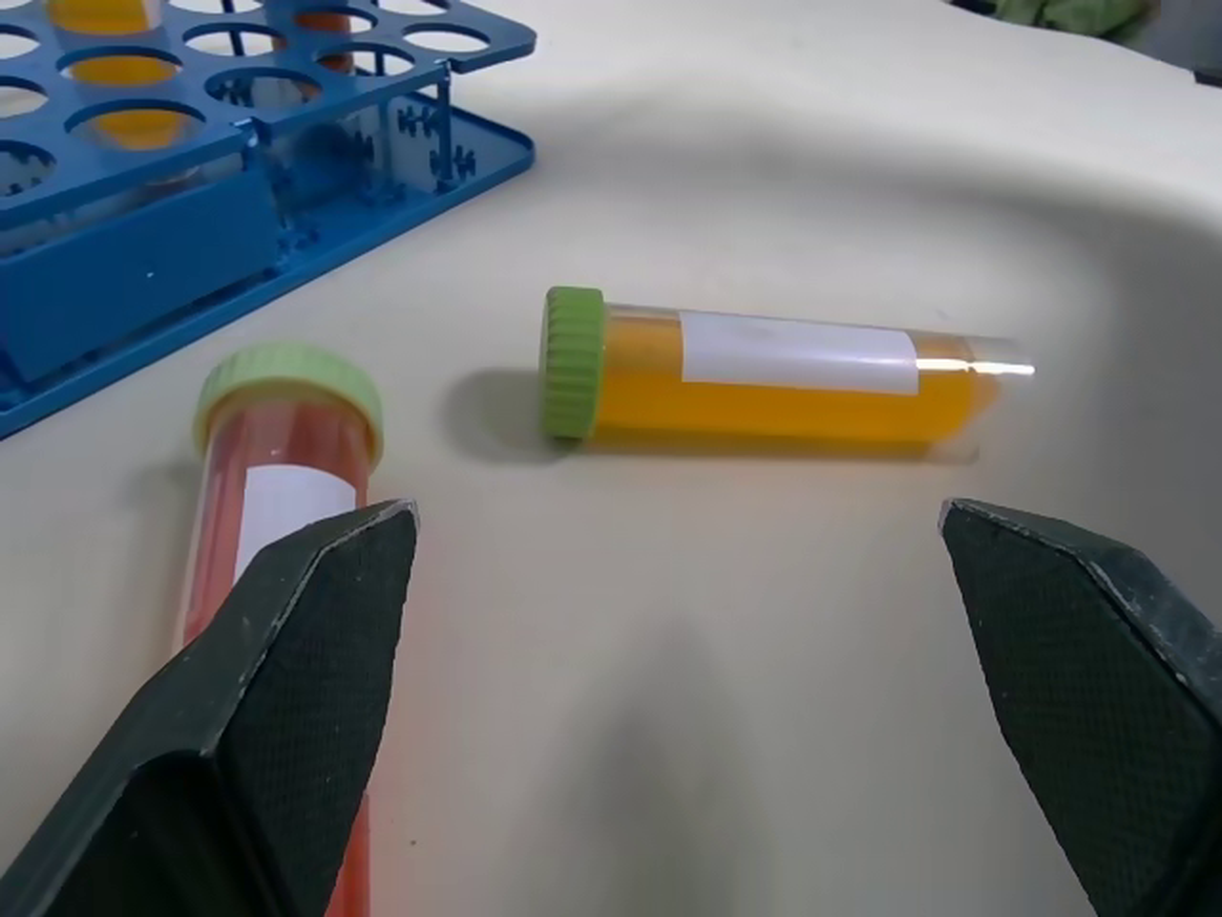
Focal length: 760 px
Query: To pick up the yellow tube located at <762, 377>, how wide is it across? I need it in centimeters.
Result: Looks like 2.8 cm.
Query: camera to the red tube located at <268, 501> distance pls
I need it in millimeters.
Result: Estimated at 123 mm.
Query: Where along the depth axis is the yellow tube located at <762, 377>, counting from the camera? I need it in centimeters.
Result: 16.8 cm, roughly.
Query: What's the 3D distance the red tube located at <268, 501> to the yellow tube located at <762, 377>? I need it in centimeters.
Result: They're about 10.3 cm apart.
